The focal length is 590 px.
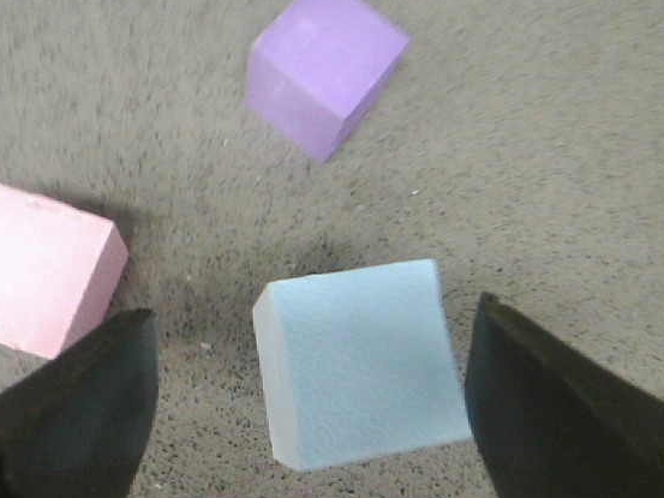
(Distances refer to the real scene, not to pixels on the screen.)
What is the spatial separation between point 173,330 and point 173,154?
0.097m

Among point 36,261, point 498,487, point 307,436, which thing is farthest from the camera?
point 36,261

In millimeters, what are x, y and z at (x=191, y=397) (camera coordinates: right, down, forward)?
(-69, 73, 295)

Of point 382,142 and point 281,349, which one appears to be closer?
point 281,349

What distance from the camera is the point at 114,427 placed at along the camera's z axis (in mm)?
95

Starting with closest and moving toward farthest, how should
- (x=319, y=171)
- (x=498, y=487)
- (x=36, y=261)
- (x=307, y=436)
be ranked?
1. (x=498, y=487)
2. (x=307, y=436)
3. (x=36, y=261)
4. (x=319, y=171)

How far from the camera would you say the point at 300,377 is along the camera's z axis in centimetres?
18.7

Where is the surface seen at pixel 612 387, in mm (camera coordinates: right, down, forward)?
(38, 19, 83)

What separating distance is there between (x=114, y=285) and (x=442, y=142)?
0.206 m

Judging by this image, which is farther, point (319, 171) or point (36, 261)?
point (319, 171)

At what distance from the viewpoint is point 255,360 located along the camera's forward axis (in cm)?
30.6

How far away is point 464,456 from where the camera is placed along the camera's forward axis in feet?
1.038

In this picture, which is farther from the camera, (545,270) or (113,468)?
(545,270)

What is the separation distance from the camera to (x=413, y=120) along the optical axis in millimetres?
360

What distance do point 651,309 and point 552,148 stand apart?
4.39 inches

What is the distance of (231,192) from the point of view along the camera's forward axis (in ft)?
1.063

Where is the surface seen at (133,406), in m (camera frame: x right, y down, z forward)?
(-0.034, 0.027, 0.102)

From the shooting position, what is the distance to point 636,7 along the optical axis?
1.377ft

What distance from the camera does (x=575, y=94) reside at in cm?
39.0

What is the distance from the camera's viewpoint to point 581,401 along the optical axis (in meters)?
0.080

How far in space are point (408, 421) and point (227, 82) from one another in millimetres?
229

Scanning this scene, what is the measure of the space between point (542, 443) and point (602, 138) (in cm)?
34.3

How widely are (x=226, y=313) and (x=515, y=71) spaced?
0.243 meters
